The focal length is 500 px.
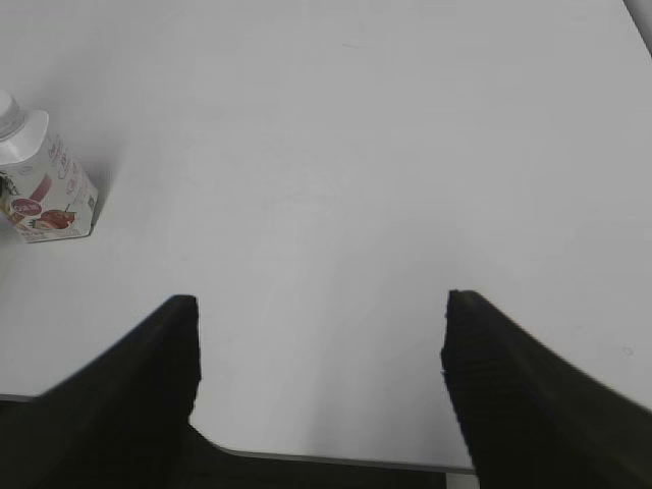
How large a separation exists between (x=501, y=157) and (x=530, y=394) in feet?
1.406

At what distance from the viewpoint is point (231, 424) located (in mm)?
339

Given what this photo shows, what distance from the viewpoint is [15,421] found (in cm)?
7.1

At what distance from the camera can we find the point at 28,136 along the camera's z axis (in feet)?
1.161

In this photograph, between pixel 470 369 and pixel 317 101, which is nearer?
pixel 470 369

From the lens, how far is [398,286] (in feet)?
1.302

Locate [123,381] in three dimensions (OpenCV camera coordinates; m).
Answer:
(-0.033, 0.025, 0.082)

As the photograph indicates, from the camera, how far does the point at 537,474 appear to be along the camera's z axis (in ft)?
0.247

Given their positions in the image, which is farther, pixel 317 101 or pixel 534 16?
pixel 534 16

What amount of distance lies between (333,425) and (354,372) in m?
0.039

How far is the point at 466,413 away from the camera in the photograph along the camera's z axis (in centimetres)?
10.8

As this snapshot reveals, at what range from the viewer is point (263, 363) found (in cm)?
36.2

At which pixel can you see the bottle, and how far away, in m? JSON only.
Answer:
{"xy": [46, 195], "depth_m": 0.382}

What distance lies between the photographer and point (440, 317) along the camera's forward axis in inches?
15.02

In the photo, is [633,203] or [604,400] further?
[633,203]

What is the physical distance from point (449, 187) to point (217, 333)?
23.9 cm

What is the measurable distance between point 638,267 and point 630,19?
0.358 m

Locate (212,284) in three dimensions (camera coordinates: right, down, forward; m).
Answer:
(-0.093, 0.047, 0.400)
